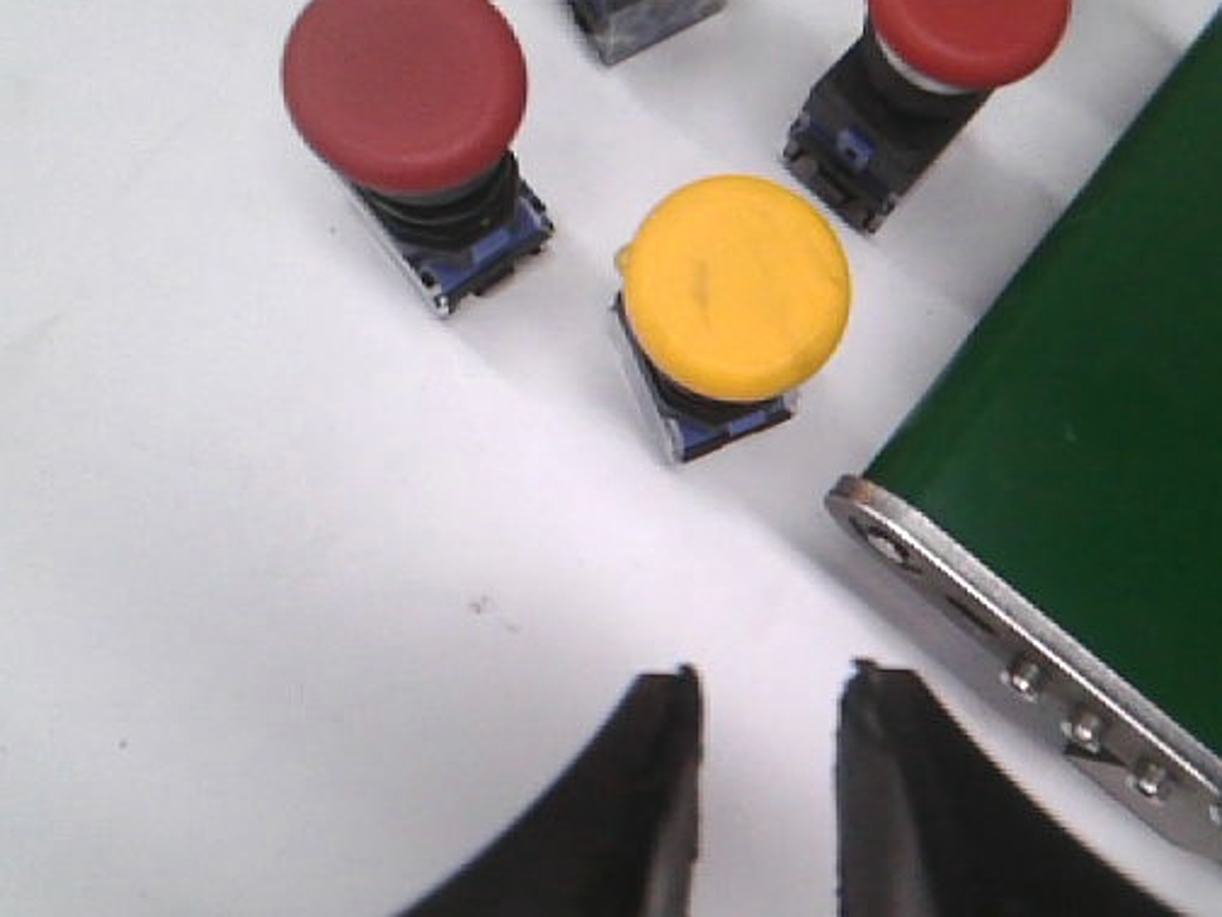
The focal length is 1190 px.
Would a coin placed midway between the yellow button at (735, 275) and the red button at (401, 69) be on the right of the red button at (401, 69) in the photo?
yes
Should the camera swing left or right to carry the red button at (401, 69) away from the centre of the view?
right
